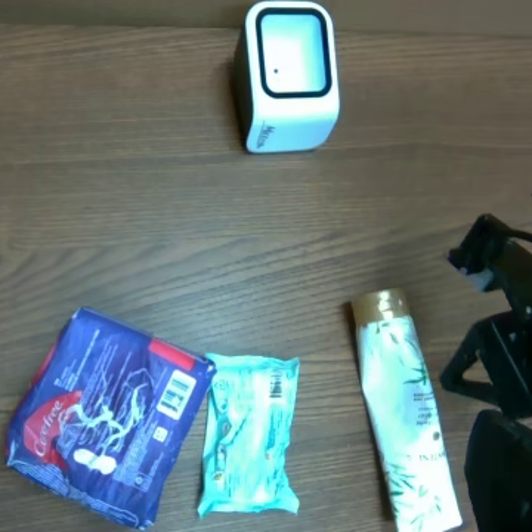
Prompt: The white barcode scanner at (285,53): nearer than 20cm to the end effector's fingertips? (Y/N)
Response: N

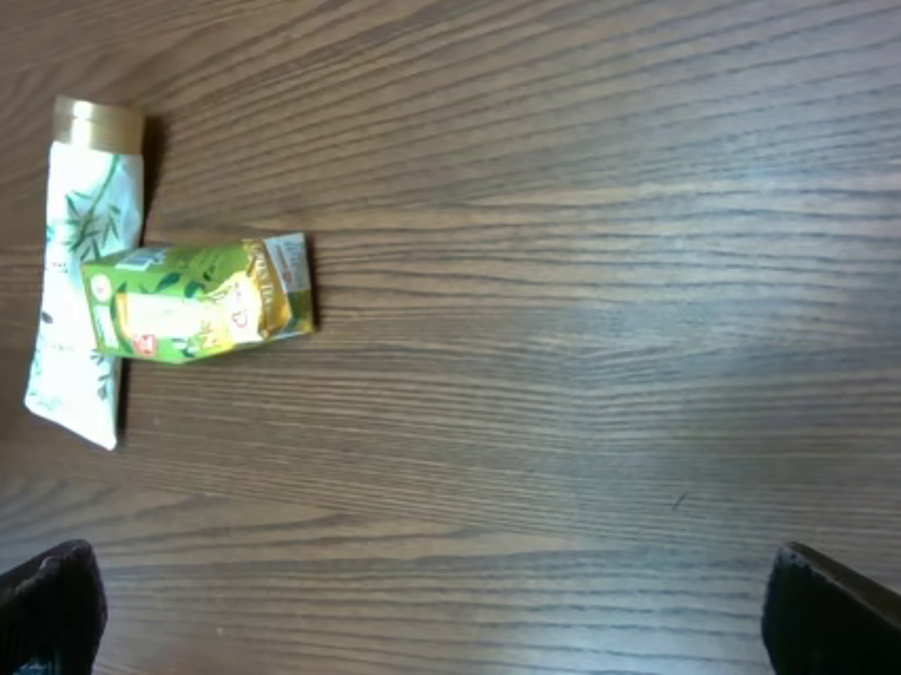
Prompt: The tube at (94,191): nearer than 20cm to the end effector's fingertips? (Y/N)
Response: N

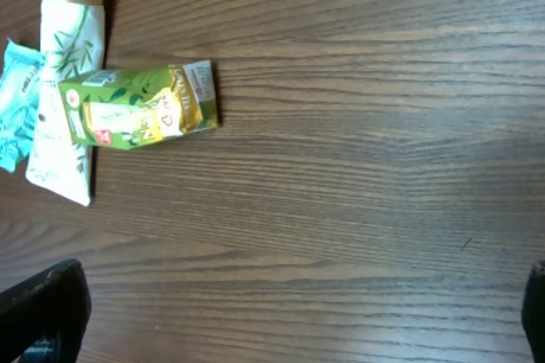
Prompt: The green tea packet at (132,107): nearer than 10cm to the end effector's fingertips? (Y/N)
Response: N

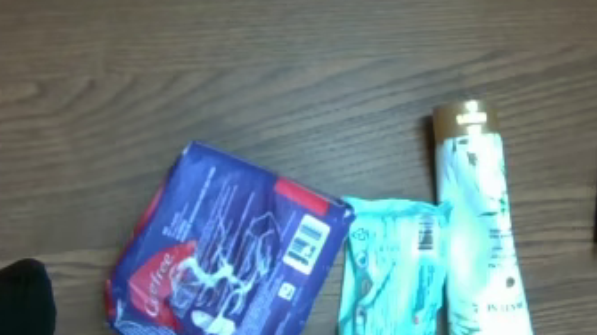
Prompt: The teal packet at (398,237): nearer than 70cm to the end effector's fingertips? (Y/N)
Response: Y

